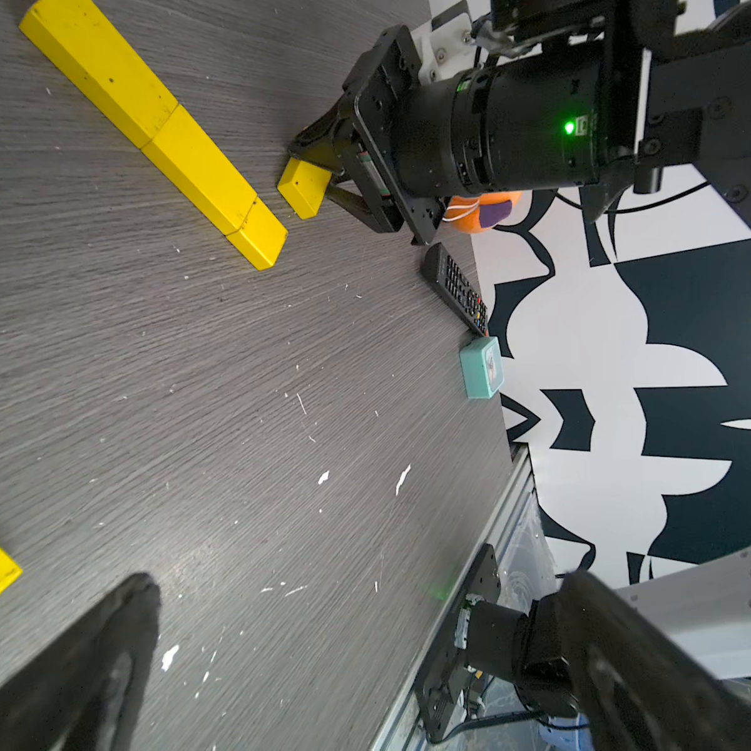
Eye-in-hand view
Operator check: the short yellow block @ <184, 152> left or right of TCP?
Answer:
left
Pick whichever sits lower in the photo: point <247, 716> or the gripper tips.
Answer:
Point <247, 716>
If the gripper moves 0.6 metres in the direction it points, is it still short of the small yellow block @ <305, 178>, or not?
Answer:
Nope
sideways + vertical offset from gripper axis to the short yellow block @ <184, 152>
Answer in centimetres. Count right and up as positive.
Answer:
-9.0, 8.0
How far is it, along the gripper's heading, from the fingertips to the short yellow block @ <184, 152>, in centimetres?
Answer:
18.8
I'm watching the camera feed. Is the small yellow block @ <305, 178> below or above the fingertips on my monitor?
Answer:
Above
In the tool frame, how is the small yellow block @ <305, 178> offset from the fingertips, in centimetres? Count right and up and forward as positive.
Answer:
-3.3, 6.2, 26.2
